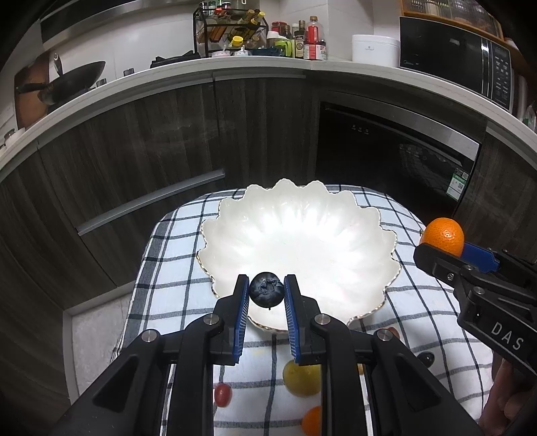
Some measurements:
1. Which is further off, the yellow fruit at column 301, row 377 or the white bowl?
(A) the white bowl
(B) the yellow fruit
A
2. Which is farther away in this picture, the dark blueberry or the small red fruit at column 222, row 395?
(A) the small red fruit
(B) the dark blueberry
A
